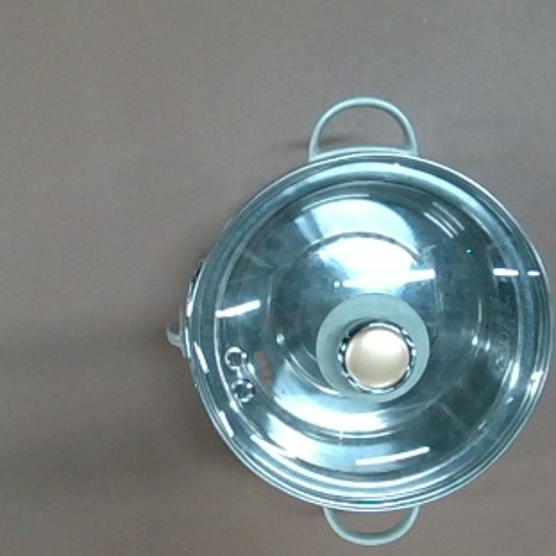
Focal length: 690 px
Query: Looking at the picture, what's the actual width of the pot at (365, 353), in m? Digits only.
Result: 0.247
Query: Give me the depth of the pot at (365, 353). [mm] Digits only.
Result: 407
